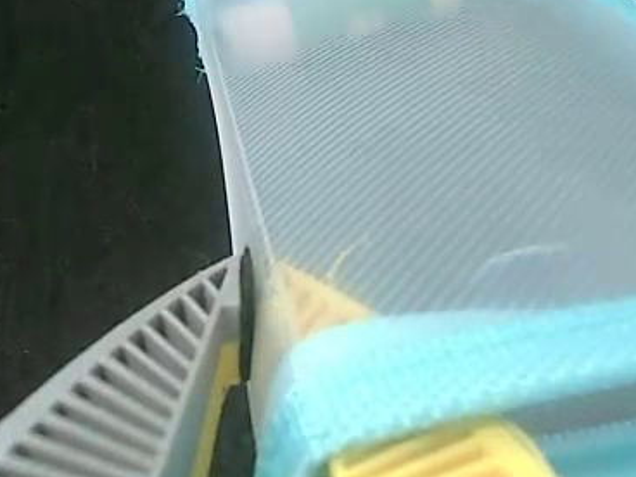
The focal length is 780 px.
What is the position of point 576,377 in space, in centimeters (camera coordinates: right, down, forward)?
(3.3, 1.8, 10.3)

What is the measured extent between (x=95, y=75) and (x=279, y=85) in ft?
0.25

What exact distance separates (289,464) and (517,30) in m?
0.19

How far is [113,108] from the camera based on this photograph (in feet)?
0.89

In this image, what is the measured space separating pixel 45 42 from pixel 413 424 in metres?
0.23

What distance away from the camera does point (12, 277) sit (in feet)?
0.85

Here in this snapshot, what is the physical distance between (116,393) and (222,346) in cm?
2.1

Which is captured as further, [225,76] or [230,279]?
[225,76]

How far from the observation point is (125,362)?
11.2cm

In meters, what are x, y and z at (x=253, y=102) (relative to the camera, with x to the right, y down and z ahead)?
(-0.020, -0.041, 0.234)

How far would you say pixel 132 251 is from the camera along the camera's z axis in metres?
0.26

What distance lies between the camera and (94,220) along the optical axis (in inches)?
10.36

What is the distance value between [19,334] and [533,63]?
185 mm

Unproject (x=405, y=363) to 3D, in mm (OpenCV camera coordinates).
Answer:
(11, 16, 102)

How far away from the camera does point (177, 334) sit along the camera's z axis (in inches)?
4.60

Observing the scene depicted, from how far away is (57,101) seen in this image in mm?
271

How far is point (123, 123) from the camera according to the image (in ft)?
0.88

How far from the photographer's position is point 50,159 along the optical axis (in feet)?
0.87

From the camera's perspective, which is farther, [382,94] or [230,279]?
[382,94]
